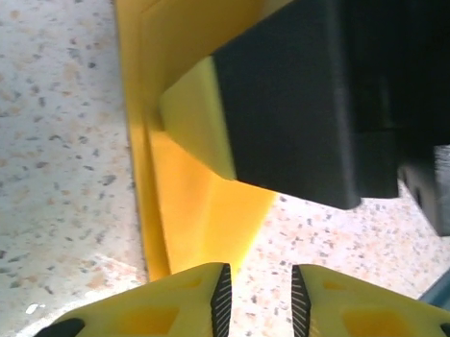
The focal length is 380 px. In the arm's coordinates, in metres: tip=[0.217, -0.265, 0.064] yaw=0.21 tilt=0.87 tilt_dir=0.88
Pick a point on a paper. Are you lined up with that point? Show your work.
Paper: pixel (194, 202)
Going straight down, the gripper lands at: (158, 241)
Gap right in the picture ≈ 0.015 m
Gap up in the picture ≈ 0.013 m
Picture right, in the arm's axes = (cos(yaw), sin(yaw)) = (cos(0.21), sin(0.21)) = (0.978, 0.208)
Picture up, in the arm's axes = (-sin(yaw), cos(yaw)) = (-0.208, 0.978)
Move = gap right · picture right + gap up · picture up = 0.015 · (0.978, 0.208) + 0.013 · (-0.208, 0.978) = (0.012, 0.016) m
New position = tip + move = (0.217, -0.265) + (0.012, 0.016) = (0.229, -0.249) m
Distance to move = √(0.012² + 0.016²) = 0.02000 m
Lined up (within 0.02 m)? 0.02000 ≥ 0.02, so no
